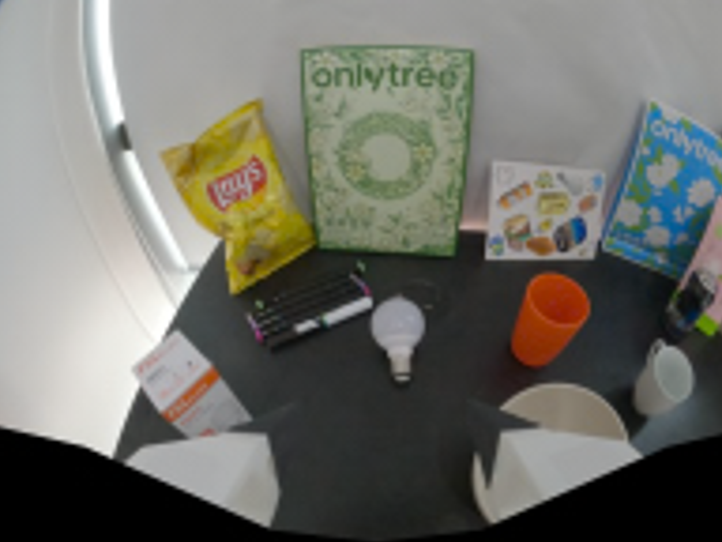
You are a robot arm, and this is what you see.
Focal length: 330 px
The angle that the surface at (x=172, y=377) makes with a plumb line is 87 deg.
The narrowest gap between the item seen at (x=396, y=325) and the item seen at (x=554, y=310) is 9.7 centimetres.
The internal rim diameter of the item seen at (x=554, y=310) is 6.9 centimetres.
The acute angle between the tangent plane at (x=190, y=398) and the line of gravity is 5 deg.
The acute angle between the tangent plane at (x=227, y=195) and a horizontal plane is 50 deg.
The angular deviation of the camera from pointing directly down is 46 deg.
